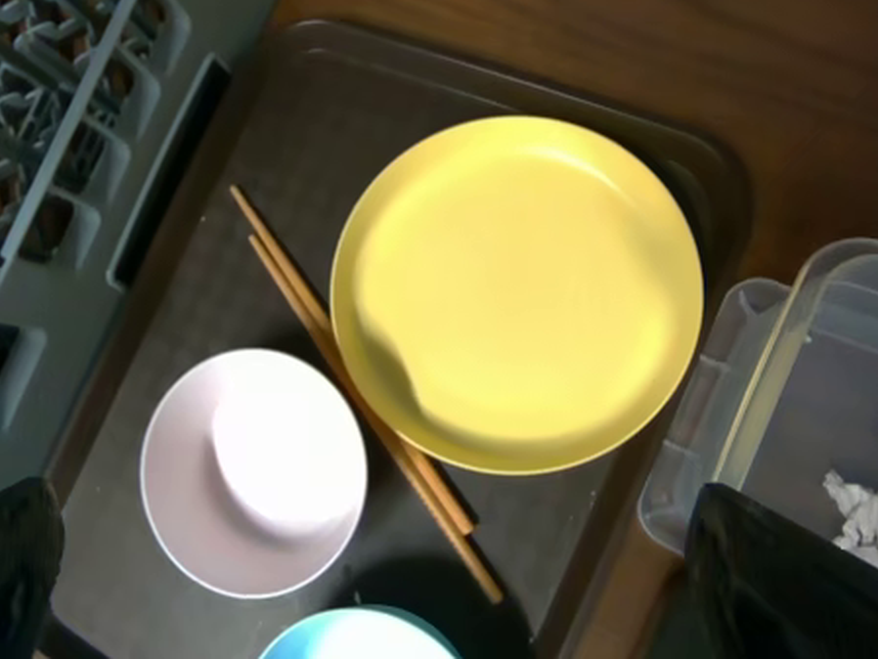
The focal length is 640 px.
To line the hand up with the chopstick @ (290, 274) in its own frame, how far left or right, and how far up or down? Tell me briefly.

Go 1.8 in left and 2.7 in down.

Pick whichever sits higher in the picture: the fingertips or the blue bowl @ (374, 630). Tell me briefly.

The fingertips are higher in the picture.

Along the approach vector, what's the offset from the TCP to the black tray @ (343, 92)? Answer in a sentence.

The fingertips would draw level with the black tray after a forward move of 13.1 in.

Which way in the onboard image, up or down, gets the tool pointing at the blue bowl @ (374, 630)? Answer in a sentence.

In the gripper's camera frame, the direction toward the blue bowl is down.

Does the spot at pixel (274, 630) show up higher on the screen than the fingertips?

No.

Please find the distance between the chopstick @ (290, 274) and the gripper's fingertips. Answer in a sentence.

The distance separating the chopstick @ (290, 274) from the fingertips is 11.3 in.

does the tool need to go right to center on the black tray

No.

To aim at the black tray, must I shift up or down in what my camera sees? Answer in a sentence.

Going by the hand-eye camera, the hand must shift toward the black tray up.

